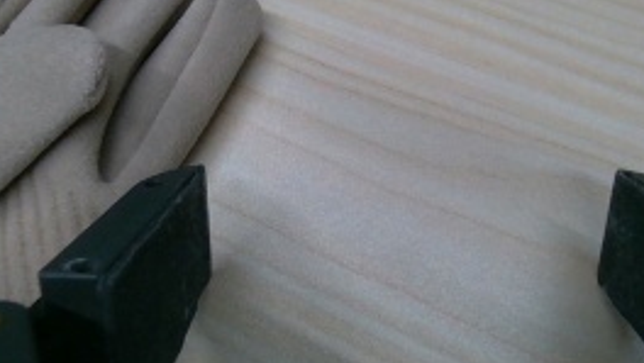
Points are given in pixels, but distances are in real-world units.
(1) How far would I have to move to get from point x=374, y=132 to point x=535, y=232 in a straight line?
Solution: Around 4.1 centimetres.
(2) Of point x=535, y=232 and point x=306, y=81, which has the smaller depth?
Solution: Closer: point x=535, y=232
(3) how far is it point x=437, y=269 to point x=506, y=342
Solution: My estimate is 1.8 centimetres.
(4) Please determine whether point x=374, y=132 is closer to the camera than point x=506, y=342. (yes/no)
Solution: No
(5) What distance separates point x=386, y=266 from point x=306, y=81?
Solution: 4.9 centimetres or so.
(6) Checking: how far is point x=386, y=266 from my camera right now?
Solution: Depth: 10.7 centimetres.
